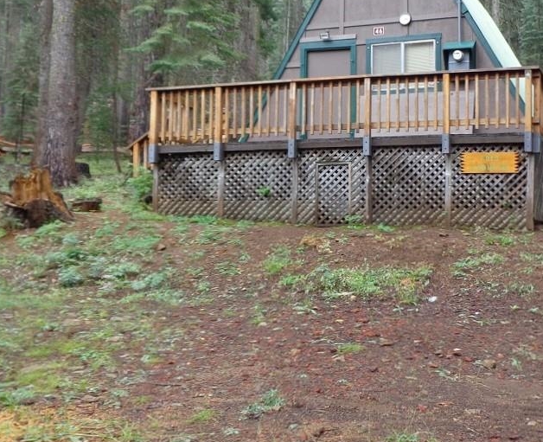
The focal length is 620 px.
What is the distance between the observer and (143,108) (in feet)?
53.9

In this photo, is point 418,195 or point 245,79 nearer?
point 418,195

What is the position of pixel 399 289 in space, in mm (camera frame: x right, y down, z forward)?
(1370, 724, 6634)

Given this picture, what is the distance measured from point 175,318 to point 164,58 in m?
10.1

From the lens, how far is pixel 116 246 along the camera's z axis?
8.72 m

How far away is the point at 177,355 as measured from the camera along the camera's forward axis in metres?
5.21

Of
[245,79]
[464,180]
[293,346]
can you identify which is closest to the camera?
[293,346]

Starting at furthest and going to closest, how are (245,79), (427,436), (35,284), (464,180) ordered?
(245,79), (464,180), (35,284), (427,436)

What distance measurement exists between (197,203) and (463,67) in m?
6.07

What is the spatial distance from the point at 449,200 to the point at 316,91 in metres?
3.04

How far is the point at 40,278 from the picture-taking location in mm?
7705

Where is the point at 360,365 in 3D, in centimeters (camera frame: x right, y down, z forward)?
(68, 108, 478)

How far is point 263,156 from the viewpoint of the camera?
35.3 feet

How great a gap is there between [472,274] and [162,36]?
1068cm

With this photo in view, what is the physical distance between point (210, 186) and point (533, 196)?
17.9ft

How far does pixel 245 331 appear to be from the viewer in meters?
5.83

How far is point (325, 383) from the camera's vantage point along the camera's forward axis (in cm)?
442

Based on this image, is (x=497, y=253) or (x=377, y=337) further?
(x=497, y=253)

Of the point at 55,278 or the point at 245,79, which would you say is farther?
the point at 245,79

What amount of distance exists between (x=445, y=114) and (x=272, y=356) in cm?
564

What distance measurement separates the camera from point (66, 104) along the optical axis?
14109 mm

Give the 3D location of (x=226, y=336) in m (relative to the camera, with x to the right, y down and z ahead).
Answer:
(-0.39, 1.00, 5.73)

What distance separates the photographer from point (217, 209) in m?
11.0
